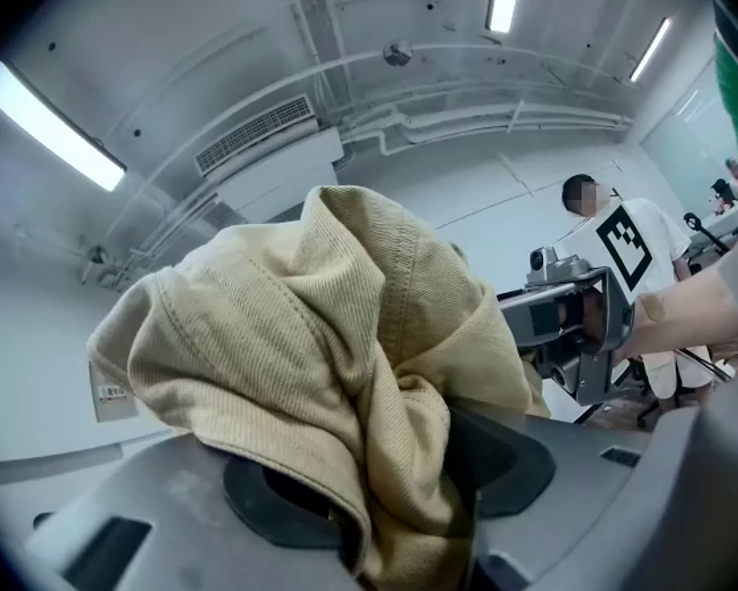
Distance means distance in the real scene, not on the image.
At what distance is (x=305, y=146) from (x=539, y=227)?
208.6 cm

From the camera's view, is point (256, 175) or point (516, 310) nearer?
point (516, 310)

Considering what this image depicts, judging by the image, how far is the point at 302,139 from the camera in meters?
1.177

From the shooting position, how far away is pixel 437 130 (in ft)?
4.297

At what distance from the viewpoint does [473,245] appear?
1.509 m

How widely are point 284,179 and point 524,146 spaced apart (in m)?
2.678

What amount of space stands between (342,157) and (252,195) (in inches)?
29.75

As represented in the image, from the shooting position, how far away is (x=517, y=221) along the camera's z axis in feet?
4.900

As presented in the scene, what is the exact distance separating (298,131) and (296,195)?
0.526 metres

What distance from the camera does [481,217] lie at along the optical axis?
1.558 meters

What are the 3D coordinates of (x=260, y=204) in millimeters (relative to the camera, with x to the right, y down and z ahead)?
(-900, -746, 1487)

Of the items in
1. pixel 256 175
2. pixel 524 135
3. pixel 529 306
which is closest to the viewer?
pixel 529 306

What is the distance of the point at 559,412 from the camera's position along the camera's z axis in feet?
3.450

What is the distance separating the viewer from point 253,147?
3.596 ft

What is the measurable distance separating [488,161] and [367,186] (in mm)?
1336

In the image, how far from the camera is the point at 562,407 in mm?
1058

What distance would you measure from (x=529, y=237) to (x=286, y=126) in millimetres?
2090

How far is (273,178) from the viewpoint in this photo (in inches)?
52.19

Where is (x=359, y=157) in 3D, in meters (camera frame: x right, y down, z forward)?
(-0.122, -1.494, 1.928)

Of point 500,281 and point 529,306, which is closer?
point 529,306

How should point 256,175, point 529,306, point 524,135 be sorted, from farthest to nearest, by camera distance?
point 524,135 > point 256,175 > point 529,306

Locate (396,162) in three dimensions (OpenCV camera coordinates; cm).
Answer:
(26.5, -138.2, 184.5)
